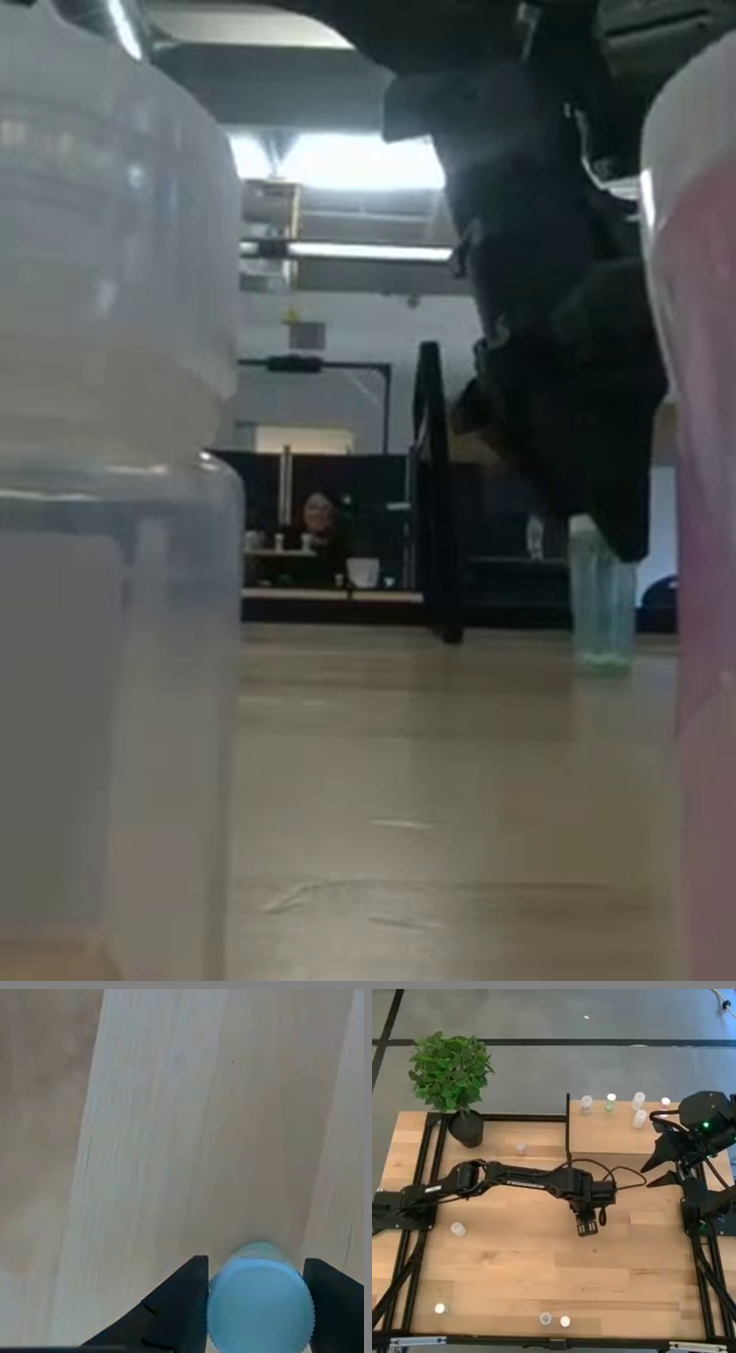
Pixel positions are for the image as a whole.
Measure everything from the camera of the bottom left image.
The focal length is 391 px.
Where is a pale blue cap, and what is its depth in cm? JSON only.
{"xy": [257, 1305], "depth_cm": 9.3}
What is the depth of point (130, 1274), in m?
0.154
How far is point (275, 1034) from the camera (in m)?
0.148
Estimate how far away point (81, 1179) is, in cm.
15.1
